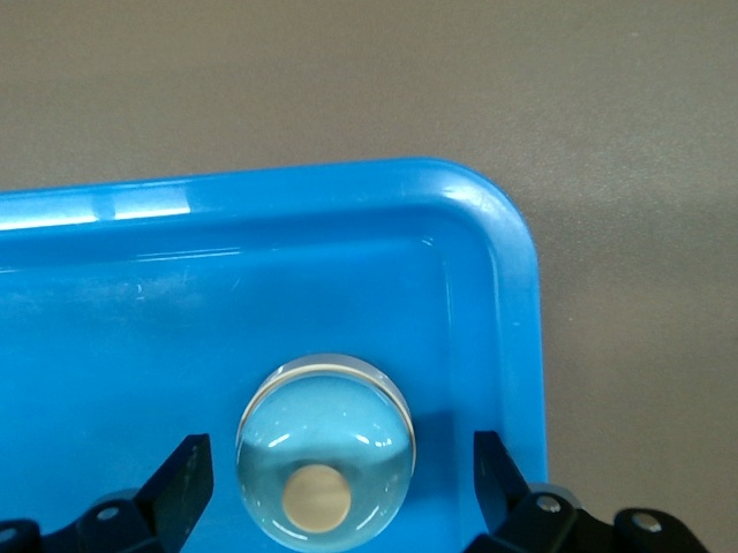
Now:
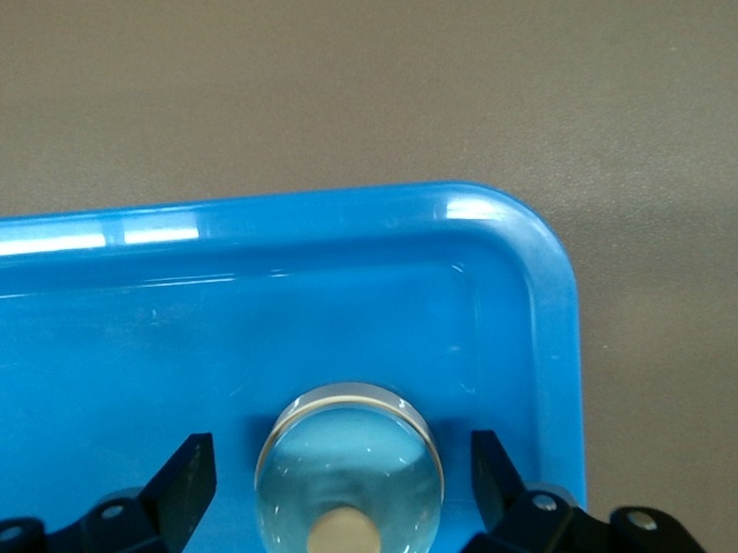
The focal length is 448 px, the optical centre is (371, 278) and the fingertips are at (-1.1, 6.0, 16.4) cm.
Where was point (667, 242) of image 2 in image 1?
[628, 219]
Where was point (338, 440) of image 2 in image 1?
[315, 405]
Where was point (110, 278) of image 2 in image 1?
[97, 254]
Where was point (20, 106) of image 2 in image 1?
[7, 87]
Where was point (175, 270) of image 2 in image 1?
[160, 245]
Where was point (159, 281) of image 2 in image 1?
[145, 257]
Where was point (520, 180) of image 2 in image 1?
[489, 159]
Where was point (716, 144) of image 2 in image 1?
[675, 126]
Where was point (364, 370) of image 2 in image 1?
[344, 343]
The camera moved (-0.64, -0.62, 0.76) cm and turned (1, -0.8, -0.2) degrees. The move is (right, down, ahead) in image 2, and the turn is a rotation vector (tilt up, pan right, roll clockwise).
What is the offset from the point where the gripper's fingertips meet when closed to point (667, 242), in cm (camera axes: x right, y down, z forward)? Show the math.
Match in image 1: (628, 219)
Lens distortion: small
Without the rotation = (628, 219) rotated by (-1, 0.8, 0.2) degrees = (636, 227)
Shift in x = 636 − 667 = -31 px
Pixels from centre = 636 − 371 = 265 px
Depth = (focal length × move right − pixels from centre × move ahead) / shift = (448 × (-0.64) − 265 × 0.76) / (-31) = (-286.72 − 201.4) / (-31) = -488.12 / (-31) = 15.7 cm
Right of the camera = (x − centre x) × depth / focal length = (667 − 371) × 15.7 / 448 = 10.4 cm
Down from the camera = (y − centre y) × depth / focal length = (242 − 278) × 15.7 / 448 = -1.3 cm
From the fingertips = (right, down, depth) − fingertips = (10.4, -1.3, 15.7) − (-1.1, 6.0, 16.4) = (11.5, -7.3, -0.7) cm
Between the fingers? no
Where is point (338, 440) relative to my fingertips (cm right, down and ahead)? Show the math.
Match in image 1: (315, 405)
Lens distortion: small
Without the rotation = (315, 405) rotated by (-1, 0.8, 0.2) degrees = (321, 413)
Shift in y = 413 − 440 = -27 px
Pixels from centre = 413 − 278 = 135 px
Depth = (focal length × move down − pixels from centre × move ahead) / shift = (448 × (-0.62) − 135 × 0.76) / (-27) = (-277.76 − 102.6) / (-27) = -380.36 / (-27) = 14.1 cm
Right of the camera = (x − centre x) × depth / focal length = (338 − 371) × 14.1 / 448 = -1.0 cm
Down from the camera = (y − centre y) × depth / focal length = (440 − 278) × 14.1 / 448 = 5.1 cm
From the fingertips = (right, down, depth) − fingertips = (-1.0, 5.1, 14.1) − (-1.1, 6.0, 16.4) = (0.1, -0.9, -2.3) cm
Between the fingers? maybe
